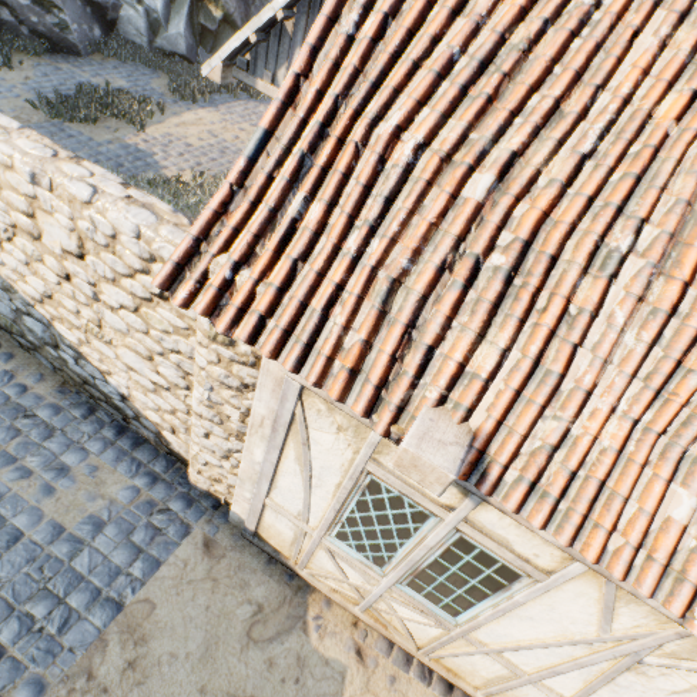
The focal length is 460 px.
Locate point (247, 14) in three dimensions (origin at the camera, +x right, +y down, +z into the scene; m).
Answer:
(-2.95, -9.73, 14.38)

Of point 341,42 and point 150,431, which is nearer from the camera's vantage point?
point 341,42

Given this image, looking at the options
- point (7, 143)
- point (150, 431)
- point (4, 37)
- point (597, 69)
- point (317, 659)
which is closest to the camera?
point (597, 69)

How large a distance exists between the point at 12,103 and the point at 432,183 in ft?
36.5

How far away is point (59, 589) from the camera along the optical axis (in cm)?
429

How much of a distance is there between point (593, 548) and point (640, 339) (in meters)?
1.32

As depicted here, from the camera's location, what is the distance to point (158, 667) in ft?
13.3

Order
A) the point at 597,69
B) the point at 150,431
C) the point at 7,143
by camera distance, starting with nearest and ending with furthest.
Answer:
1. the point at 597,69
2. the point at 7,143
3. the point at 150,431

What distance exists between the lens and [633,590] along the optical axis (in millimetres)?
2688

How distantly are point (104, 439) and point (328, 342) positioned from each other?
3887 millimetres

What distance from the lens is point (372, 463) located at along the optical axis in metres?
3.29

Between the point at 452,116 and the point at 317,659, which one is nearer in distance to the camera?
the point at 452,116

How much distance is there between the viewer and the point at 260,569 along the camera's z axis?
490cm

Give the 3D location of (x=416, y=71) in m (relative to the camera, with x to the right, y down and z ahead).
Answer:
(0.47, -1.86, 3.26)

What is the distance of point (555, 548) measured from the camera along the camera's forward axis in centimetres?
288

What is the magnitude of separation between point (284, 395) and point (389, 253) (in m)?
1.26

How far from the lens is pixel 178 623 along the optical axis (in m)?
4.34

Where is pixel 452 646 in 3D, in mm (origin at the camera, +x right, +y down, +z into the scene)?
(1026, 2944, 4239)

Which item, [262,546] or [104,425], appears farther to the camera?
[104,425]

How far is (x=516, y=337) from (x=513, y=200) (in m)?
0.90

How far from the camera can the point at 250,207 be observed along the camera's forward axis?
10.8 ft

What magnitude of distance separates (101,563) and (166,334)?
2488 mm

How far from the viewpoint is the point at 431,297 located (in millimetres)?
3049
